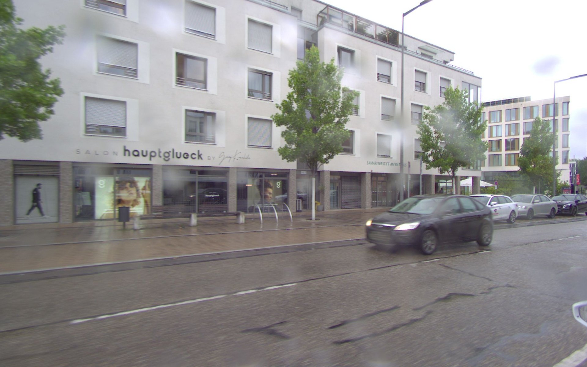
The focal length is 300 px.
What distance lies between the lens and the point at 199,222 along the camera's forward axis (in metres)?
13.6

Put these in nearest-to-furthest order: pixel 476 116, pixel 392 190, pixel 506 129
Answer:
1. pixel 476 116
2. pixel 392 190
3. pixel 506 129

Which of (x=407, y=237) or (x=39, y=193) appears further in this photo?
(x=39, y=193)

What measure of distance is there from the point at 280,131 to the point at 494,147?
235ft

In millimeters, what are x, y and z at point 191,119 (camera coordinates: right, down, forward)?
(-6064, -3714, 17484)

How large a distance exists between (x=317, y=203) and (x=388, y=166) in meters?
7.82

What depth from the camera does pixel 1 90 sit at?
10215 millimetres

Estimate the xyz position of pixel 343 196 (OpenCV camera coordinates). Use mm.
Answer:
(3843, 849, 24239)

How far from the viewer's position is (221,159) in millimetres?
18109

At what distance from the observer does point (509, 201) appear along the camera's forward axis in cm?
1571

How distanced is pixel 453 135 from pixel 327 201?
10.6m

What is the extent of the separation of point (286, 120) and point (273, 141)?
3.63 meters

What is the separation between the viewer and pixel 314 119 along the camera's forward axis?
1505 cm

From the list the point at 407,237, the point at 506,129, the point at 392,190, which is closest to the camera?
the point at 407,237

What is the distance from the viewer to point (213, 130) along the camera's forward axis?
18.0 meters

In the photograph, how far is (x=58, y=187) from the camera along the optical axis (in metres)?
14.2

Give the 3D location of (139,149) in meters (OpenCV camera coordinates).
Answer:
(-8.25, -1.84, 15.93)

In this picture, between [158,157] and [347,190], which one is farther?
[347,190]

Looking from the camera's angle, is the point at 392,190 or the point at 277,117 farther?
the point at 392,190

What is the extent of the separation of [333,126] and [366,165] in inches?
383

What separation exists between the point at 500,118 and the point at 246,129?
72.4 metres

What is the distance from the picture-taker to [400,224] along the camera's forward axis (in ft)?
25.9

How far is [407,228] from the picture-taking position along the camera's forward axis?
25.9 feet
